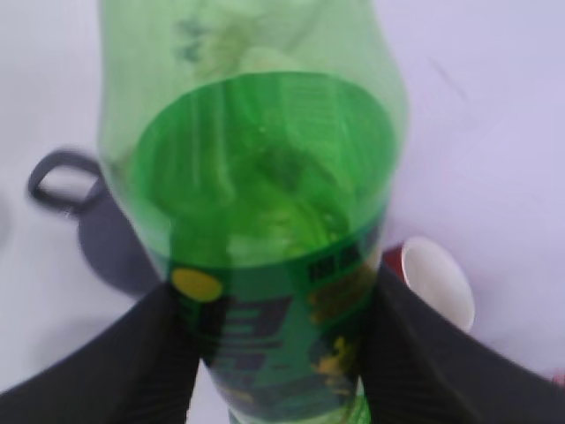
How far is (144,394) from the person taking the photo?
69 mm

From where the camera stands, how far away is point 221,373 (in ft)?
0.338

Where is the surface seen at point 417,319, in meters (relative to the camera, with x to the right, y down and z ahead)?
(0.026, 0.024, 0.084)

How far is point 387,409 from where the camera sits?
0.086 m

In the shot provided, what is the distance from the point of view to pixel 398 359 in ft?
0.258

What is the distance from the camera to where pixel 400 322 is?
0.083m

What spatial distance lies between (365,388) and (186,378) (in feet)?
0.138

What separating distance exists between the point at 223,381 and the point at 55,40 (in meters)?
0.308

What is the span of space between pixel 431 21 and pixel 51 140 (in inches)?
10.85

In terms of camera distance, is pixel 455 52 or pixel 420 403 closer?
pixel 420 403

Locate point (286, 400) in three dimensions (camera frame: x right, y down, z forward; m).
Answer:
(0.000, 0.049, 0.105)

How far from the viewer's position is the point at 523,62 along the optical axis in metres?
0.302

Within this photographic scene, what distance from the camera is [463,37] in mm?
315

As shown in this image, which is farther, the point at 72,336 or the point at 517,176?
the point at 517,176

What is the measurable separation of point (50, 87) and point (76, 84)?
0.057 ft

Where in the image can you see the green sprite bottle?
(255,221)

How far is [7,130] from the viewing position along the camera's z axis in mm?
260

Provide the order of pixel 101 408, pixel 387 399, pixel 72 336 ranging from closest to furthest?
pixel 101 408
pixel 387 399
pixel 72 336
